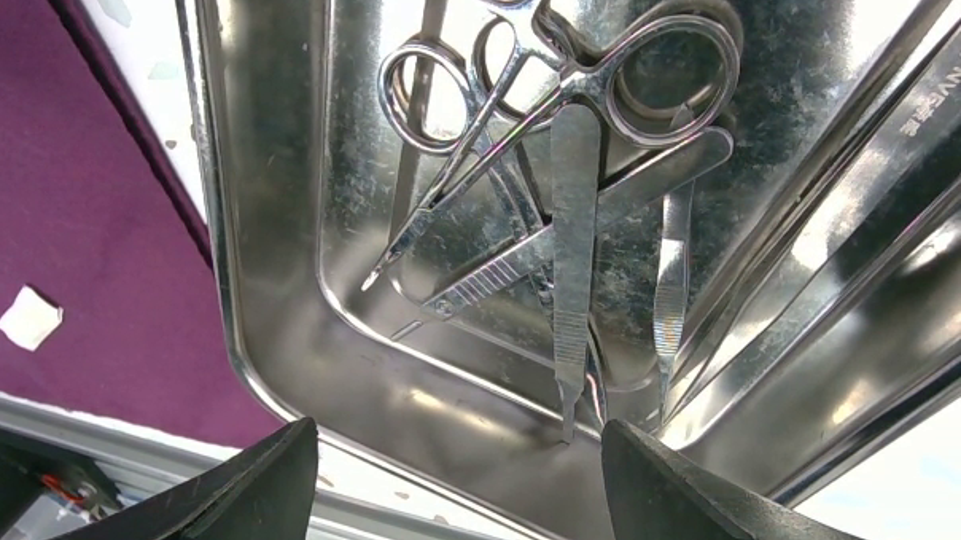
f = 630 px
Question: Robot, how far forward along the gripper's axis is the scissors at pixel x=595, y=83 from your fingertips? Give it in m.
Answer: Roughly 0.048 m

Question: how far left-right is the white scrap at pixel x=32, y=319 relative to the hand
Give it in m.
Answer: Left: 0.231 m

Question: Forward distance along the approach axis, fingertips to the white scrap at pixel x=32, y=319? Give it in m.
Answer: Roughly 0.146 m

